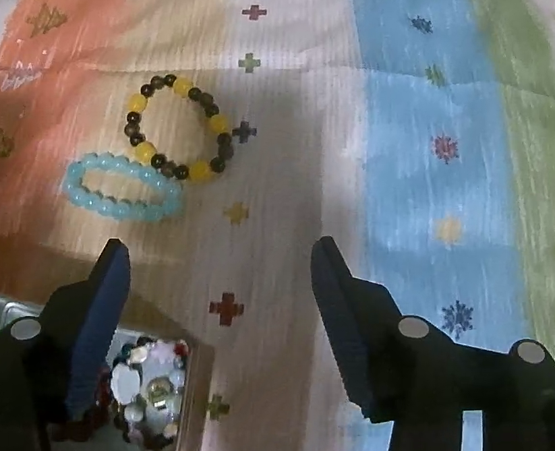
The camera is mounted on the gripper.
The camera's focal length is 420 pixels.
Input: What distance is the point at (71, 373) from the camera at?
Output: It's roughly 0.071 m from the lens.
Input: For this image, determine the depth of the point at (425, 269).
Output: About 0.245 m.
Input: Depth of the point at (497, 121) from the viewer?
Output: The camera is 0.279 m from the point at (497, 121).
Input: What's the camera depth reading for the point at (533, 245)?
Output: It's 0.252 m away.
